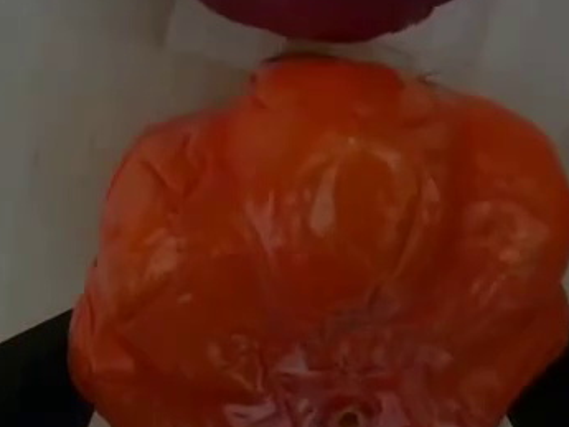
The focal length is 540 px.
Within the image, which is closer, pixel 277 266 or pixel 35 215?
pixel 277 266

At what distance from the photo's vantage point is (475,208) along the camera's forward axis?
71mm

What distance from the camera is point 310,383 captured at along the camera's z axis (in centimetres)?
7.5

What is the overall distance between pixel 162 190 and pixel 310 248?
0.02 metres

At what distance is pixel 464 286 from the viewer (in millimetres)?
71

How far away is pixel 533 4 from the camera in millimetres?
104

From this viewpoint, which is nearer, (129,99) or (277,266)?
(277,266)

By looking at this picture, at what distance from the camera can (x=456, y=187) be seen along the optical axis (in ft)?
0.23

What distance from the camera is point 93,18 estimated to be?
0.10 m

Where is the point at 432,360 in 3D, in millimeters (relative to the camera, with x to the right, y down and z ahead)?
(21, 21, 75)

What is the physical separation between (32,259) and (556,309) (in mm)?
101

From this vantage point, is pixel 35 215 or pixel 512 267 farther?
pixel 35 215

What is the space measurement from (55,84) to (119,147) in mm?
17

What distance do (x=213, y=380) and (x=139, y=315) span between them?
0.55 inches

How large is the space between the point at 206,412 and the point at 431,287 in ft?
0.12

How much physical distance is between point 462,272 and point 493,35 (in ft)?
0.18

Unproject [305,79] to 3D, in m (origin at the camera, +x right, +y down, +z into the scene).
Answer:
(0.003, -0.018, 0.072)

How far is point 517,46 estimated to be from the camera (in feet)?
0.35

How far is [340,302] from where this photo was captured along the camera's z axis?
68 millimetres

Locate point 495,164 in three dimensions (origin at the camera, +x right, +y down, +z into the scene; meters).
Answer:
(0.028, -0.006, 0.072)

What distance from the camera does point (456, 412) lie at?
0.08m
